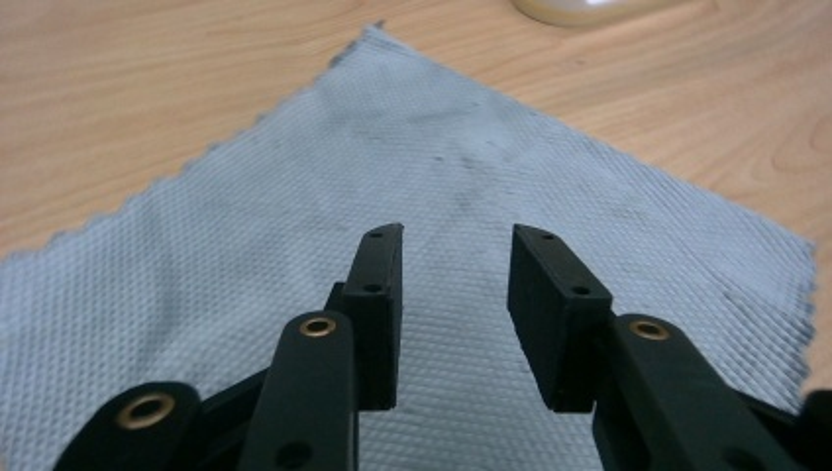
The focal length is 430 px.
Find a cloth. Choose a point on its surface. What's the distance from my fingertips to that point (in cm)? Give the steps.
Where the fingertips would meet: pixel (452, 264), depth ≈ 11.4 cm
Cloth: pixel (157, 297), depth ≈ 16.2 cm
Ahead = object depth - fingertip depth = 16.2 - 11.4 = 4.8 cm
Right of the fingertips ≈ -10.9 cm
Down from the fingertips ≈ 1.6 cm
Total distance = √(ahead² + right² + down²) = √(4.8² + (-10.9)² + 1.6²) = 12.0 cm
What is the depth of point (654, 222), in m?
0.19
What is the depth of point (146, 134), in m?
0.21
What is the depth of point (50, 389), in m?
0.14
